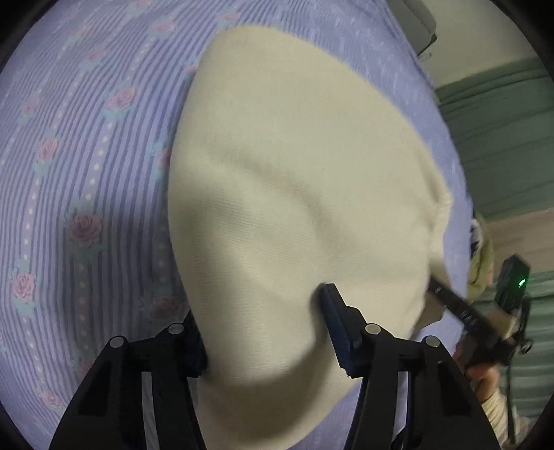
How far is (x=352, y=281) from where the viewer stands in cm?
13.3

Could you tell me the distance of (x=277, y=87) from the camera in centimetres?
10.8

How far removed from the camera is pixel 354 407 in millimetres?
189

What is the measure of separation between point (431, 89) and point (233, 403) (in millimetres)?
1349

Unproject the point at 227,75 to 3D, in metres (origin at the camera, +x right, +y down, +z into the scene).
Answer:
(-0.027, -0.092, 0.096)

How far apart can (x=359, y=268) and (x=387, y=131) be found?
121mm

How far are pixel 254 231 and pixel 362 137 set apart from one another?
0.115m

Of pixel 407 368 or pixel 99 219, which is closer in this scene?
pixel 407 368

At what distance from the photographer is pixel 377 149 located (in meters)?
0.147

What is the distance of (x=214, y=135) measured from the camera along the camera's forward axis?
0.090m

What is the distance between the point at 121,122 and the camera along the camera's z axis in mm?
96

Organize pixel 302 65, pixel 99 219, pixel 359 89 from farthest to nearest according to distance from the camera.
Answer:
pixel 359 89 > pixel 302 65 > pixel 99 219

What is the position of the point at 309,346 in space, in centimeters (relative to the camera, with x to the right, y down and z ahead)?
(1.8, 5.7, 9.9)

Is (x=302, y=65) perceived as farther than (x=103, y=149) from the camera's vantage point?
Yes

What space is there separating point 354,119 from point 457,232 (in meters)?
0.564

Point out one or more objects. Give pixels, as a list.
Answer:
- striped sleeve (499,405)
- purple striped bedsheet (87,138)

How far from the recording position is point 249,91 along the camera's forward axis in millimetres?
100

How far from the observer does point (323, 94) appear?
125mm
